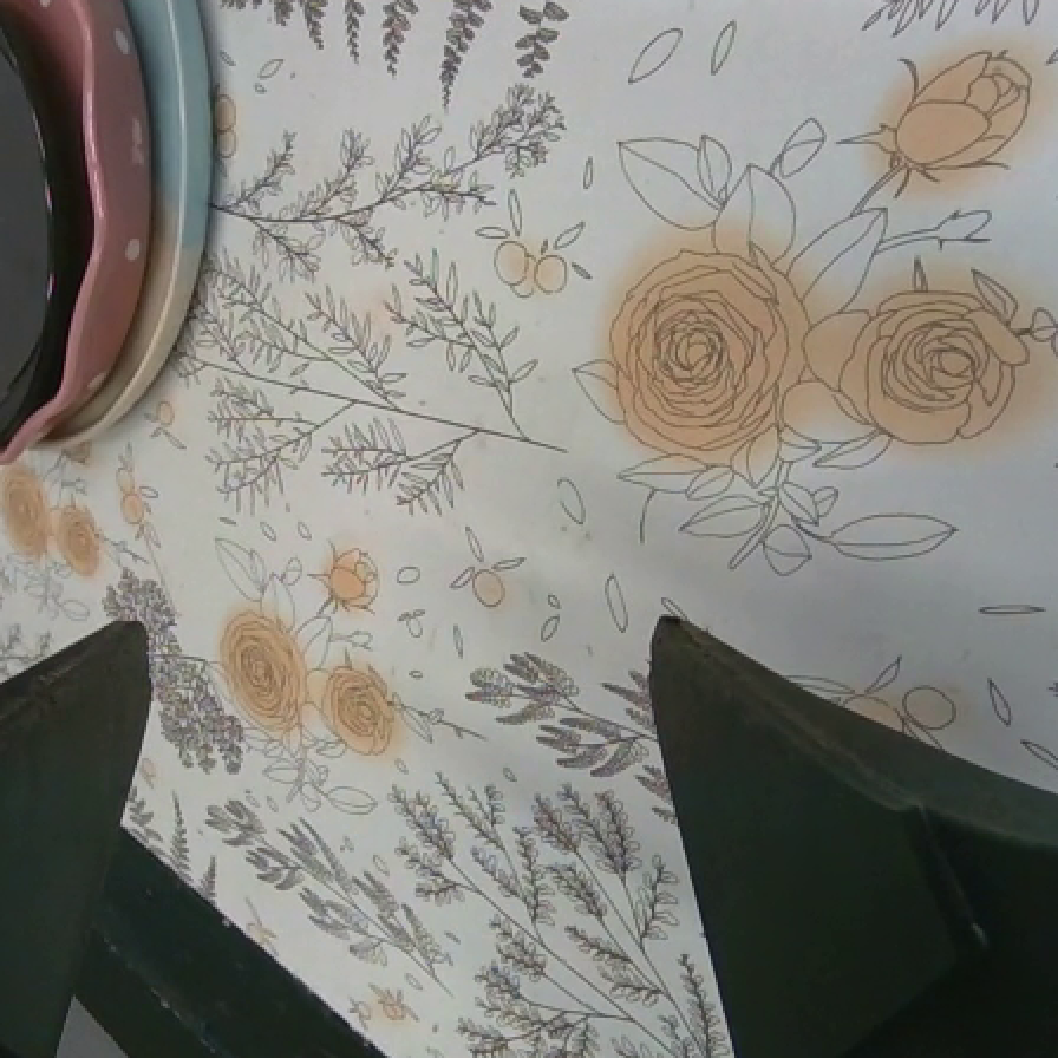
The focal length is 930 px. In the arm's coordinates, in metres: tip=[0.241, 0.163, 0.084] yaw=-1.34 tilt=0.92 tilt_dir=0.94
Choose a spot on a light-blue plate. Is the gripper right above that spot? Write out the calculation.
Light-blue plate: at (178, 29)
Spot straight below the gripper: (618, 556)
Error right in the picture ≈ -0.124 m
Error up in the picture ≈ 0.124 m
Picture right, in the arm's axes = (cos(yaw), sin(yaw)) = (cos(-1.34), sin(-1.34)) = (0.229, -0.973)
Picture up, in the arm's axes = (-sin(yaw), cos(yaw)) = (0.973, 0.229)
Move = error right × picture right + error up × picture up = -0.124 × (0.229, -0.973) + 0.124 × (0.973, 0.229) = (0.092, 0.149) m
New position = tip + move = (0.241, 0.163) + (0.092, 0.149) = (0.333, 0.312) m
Length of the move = √(0.092² + 0.149²) = 0.175 m
Lined up (within 0.02 m)? 0.175 ≥ 0.02, so no
